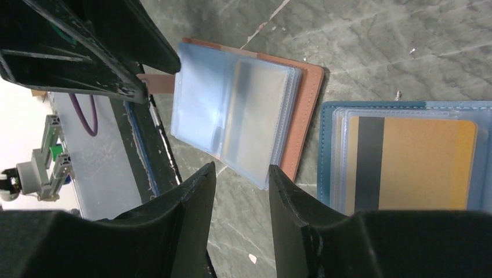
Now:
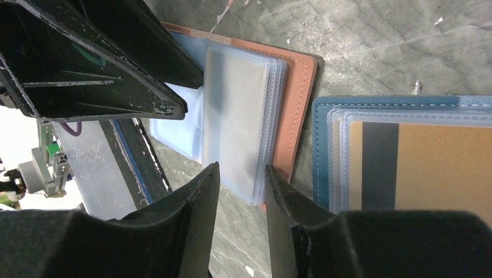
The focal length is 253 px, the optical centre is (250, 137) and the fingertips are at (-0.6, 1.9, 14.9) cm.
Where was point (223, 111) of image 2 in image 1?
[245, 111]
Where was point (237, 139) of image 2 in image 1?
[256, 134]
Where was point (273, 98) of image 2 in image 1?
[290, 98]
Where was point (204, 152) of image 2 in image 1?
[224, 147]
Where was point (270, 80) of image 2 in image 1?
[288, 83]
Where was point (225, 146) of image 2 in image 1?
[244, 140]
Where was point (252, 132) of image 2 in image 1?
[270, 128]
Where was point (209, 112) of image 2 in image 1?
[233, 112]
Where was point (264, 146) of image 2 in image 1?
[279, 139]
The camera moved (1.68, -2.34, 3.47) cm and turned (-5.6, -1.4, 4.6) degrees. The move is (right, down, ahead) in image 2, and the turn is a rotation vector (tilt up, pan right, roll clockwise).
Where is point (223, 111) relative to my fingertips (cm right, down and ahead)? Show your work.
Same point in image 1: (245, 111)
Lens distortion: small
Corrected for the turn = (245, 111) rotated by (5.6, 1.4, -4.6) degrees = (248, 86)
Disparity in x = 248 − 223 = 25 px
Pixels from centre = 248 − 250 = -2 px
Depth = (focal length × move right − pixels from centre × move ahead) / disparity = (253 × 1.68 − (-2) × 3.47) / 25 = (425.04 − (-6.94)) / 25 = 431.98 / 25 = 17.3 cm
Right of the camera = (x − centre x) × depth / focal length = (223 − 250) × 17.3 / 253 = -1.8 cm
Down from the camera = (y − centre y) × depth / focal length = (111 − 137) × 17.3 / 253 = -1.8 cm
From the fingertips = (right, down, depth) − fingertips = (-1.8, -1.8, 17.3) − (-0.6, 1.9, 14.9) = (-1.2, -3.7, 2.4) cm
Would closing now pinch that exact spot? no
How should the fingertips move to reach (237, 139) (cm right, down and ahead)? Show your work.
Same point in image 1: (256, 134)
Lens distortion: small
Corrected for the turn = (256, 134) rotated by (5.6, 1.4, -4.6) degrees = (261, 108)
Disparity in y = 108 − 139 = -31 px
Pixels from centre = 108 − 137 = -29 px
Depth = (focal length × move down − pixels from centre × move ahead) / disparity = (253 × (-2.34) − (-29) × 3.47) / (-31) = (-592.02 − (-100.63)) / (-31) = -491.39 / (-31) = 15.9 cm
Right of the camera = (x − centre x) × depth / focal length = (237 − 250) × 15.9 / 253 = -0.8 cm
Down from the camera = (y − centre y) × depth / focal length = (139 − 137) × 15.9 / 253 = 0.1 cm
From the fingertips = (right, down, depth) − fingertips = (-0.8, 0.1, 15.9) − (-0.6, 1.9, 14.9) = (-0.2, -1.8, 1.0) cm
Would closing now pinch that exact spot? no
